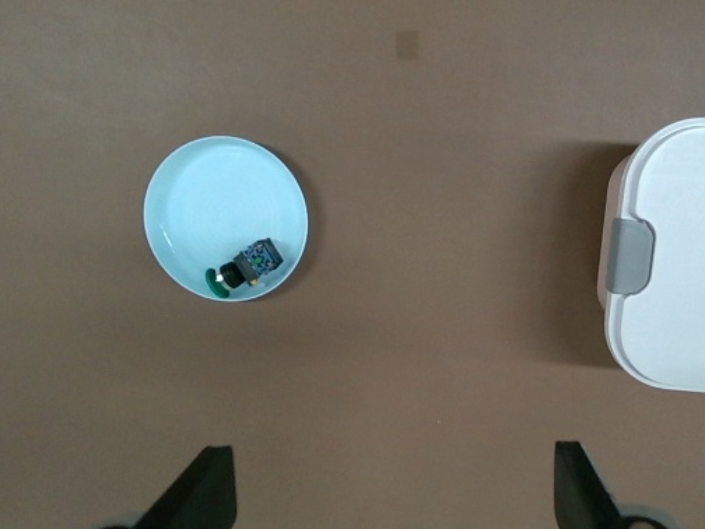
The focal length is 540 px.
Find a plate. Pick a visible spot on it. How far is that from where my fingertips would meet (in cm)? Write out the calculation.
Where the fingertips would meet: at (398, 453), depth ≈ 16.4 cm
Plate: at (221, 193), depth ≈ 61.0 cm
Forward = object depth - fingertip depth = 61.0 - 16.4 = 44.6 cm
Right of the fingertips ≈ -22.7 cm
Down from the fingertips ≈ -12.3 cm
Total distance = sqrt(forward^2 + right^2 + down^2) = sqrt(44.6^2 + (-22.7)^2 + (-12.3)^2) = 51.5 cm
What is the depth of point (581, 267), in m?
0.617
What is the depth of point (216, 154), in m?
0.601
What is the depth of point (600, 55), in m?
0.578
